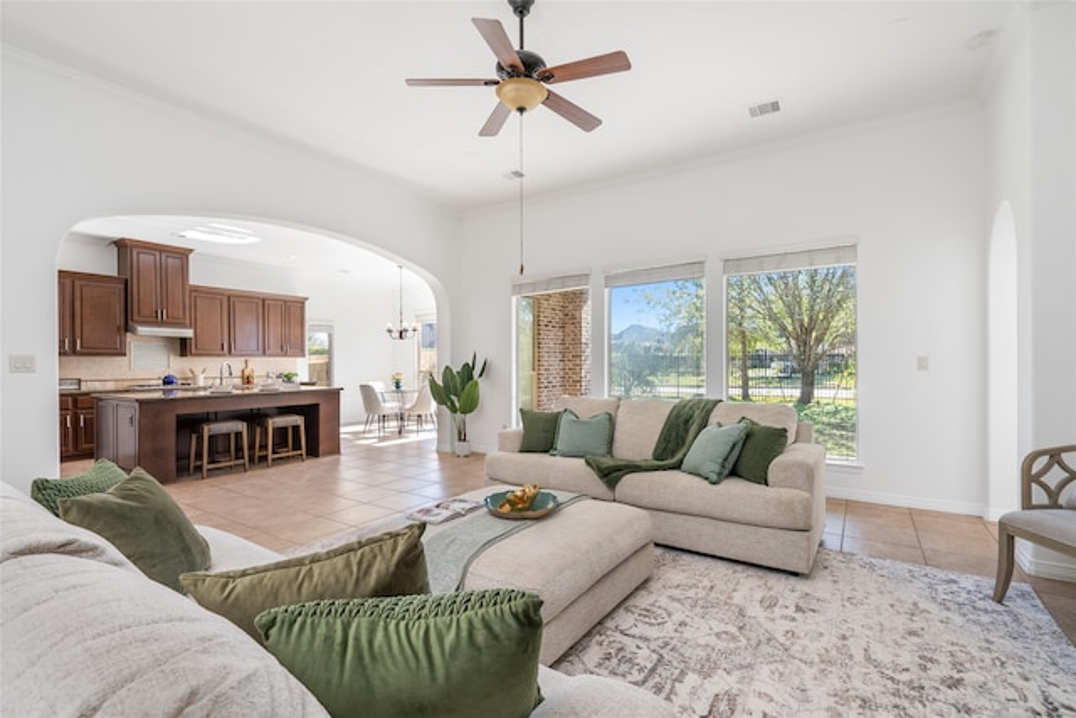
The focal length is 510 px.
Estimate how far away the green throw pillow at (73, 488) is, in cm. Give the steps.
Edge pixels: (34, 500), (127, 473)
Real span ≈ 33.1 cm
Span in the image = √((127 - 34)² + (500 - 473)²) = 97 px
Depth = focal length · real span / span in the image = 510 · 33.1 / 97 = 174.0 cm
